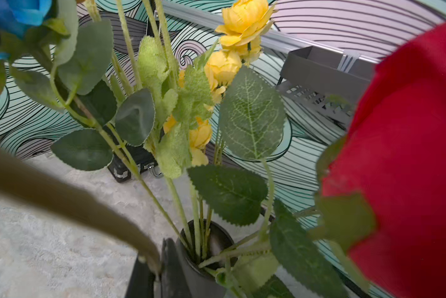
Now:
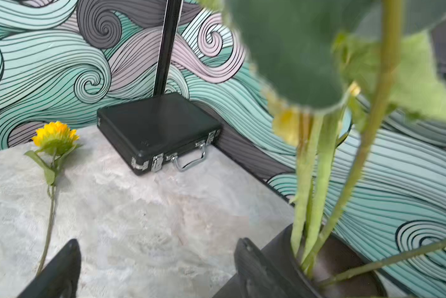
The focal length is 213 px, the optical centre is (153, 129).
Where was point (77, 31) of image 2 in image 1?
hidden
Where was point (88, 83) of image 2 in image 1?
hidden
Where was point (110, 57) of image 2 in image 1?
hidden
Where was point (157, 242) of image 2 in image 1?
hidden
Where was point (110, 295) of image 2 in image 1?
[89, 275]
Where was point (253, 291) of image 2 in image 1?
on the gripper
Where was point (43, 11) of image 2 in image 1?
hidden
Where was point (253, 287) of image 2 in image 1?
on the gripper
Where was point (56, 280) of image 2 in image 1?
on the gripper
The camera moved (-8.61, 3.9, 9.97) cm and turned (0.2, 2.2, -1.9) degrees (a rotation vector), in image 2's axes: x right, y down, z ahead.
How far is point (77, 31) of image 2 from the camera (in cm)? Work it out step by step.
Same point in image 1: hidden, so can't triangulate
Depth by eye: about 53.1 cm
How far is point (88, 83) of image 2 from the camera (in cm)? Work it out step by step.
Same point in image 1: hidden, so can't triangulate
Depth by eye: about 62.4 cm
